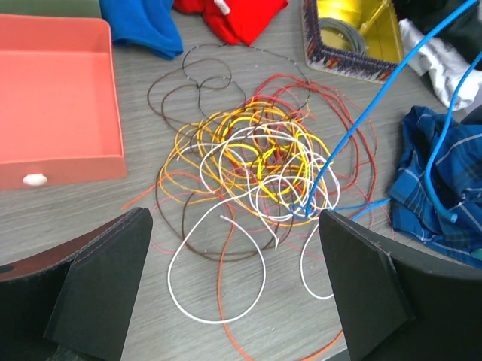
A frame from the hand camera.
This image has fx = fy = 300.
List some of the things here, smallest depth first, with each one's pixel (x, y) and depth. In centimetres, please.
red plastic bin: [60, 122]; 36.9 cm
blue cloth: [149, 23]; 40.7 cm
yellow cable: [192, 141]; 40.9 cm
blue cloth: [456, 172]; 42.3 cm
red cable: [333, 98]; 50.9 cm
gray cable coil: [358, 43]; 55.7 cm

